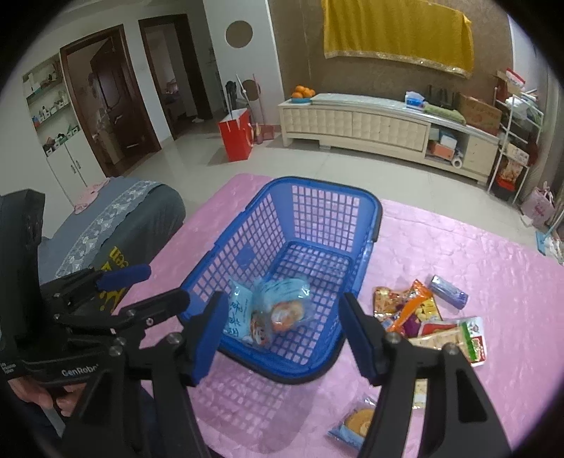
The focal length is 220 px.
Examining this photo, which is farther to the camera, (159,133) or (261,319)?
(159,133)

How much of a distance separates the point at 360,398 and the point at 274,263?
0.862ft

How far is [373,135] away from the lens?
1.307 metres

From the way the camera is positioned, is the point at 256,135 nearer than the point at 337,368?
No

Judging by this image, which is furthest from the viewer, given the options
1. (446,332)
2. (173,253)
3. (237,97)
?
(237,97)

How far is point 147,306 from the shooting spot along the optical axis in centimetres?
11.1

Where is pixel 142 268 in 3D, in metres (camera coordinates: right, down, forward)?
(-0.134, 0.027, 0.174)

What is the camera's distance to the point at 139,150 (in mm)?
2411

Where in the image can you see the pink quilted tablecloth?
(458,246)

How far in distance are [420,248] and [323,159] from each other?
1.250 m

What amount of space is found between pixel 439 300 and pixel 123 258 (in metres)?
0.813

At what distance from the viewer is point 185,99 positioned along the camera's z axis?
2.955 m

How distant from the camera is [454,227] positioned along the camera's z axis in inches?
14.58

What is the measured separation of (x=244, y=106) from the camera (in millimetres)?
1739

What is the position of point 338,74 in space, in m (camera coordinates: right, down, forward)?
(0.451, -1.346, 1.332)

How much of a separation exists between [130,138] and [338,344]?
11.403 ft

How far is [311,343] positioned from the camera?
28.0 centimetres

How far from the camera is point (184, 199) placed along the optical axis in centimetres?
138.2
